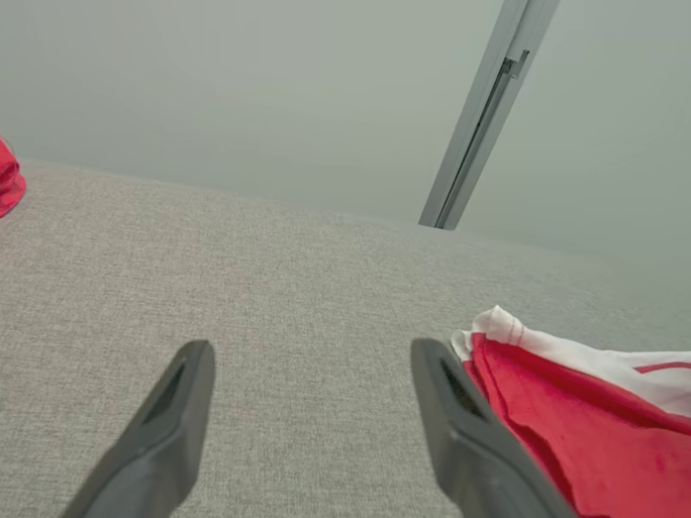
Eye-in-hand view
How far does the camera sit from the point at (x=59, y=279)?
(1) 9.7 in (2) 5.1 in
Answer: (1) 9.7 in
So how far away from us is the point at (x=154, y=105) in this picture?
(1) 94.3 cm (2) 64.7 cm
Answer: (2) 64.7 cm
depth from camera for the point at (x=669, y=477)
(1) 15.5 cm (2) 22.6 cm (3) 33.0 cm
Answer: (2) 22.6 cm
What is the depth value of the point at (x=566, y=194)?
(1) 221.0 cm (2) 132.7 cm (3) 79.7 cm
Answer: (3) 79.7 cm
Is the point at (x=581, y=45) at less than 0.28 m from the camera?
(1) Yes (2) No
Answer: (2) No
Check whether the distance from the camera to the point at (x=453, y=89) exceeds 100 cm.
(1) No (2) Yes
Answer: (1) No
